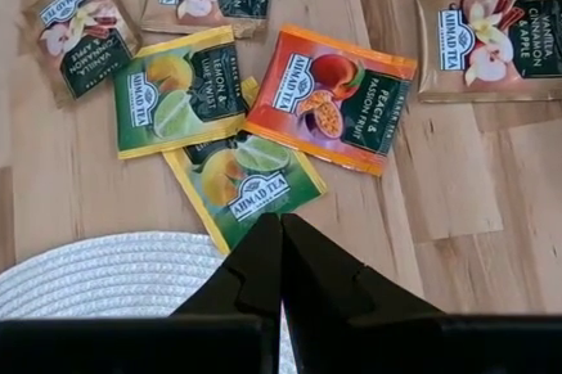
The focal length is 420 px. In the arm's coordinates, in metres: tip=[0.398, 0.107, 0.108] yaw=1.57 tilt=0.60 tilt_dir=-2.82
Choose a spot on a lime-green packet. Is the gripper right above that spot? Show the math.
Lime-green packet: pixel (247, 178)
Spot straight below the gripper: (311, 236)
Gap right in the image ≈ -0.032 m
Gap up in the image ≈ 0.030 m
Image right, in the arm's axes = (cos(yaw), sin(yaw)) = (cos(1.57), sin(1.57)) = (0.001, 1.000)
Image up, in the arm's axes = (-sin(yaw), cos(yaw)) = (-1.000, 0.001)
Move = gap right × image right + gap up × image up = -0.032 × (0.001, 1.000) + 0.030 × (-1.000, 0.001) = (-0.030, -0.032) m
New position = tip + move = (0.398, 0.107) + (-0.030, -0.032) = (0.368, 0.075) m
Length of the move = √((-0.030)² + (-0.032)²) = 0.044 m
Lined up (within 0.02 m)? 0.044 ≥ 0.02, so no
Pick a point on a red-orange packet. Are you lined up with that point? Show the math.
Red-orange packet: pixel (331, 100)
Spot straight below the gripper: (311, 236)
Gap right in the image ≈ 0.013 m
Gap up in the image ≈ 0.071 m
Image right, in the arm's axes = (cos(yaw), sin(yaw)) = (cos(1.57), sin(1.57)) = (0.001, 1.000)
Image up, in the arm's axes = (-sin(yaw), cos(yaw)) = (-1.000, 0.001)
Move = gap right × image right + gap up × image up = 0.013 × (0.001, 1.000) + 0.071 × (-1.000, 0.001) = (-0.071, 0.013) m
New position = tip + move = (0.398, 0.107) + (-0.071, 0.013) = (0.327, 0.120) m
Length of the move = √((-0.071)² + 0.013²) = 0.072 m
Lined up (within 0.02 m)? 0.072 ≥ 0.02, so no
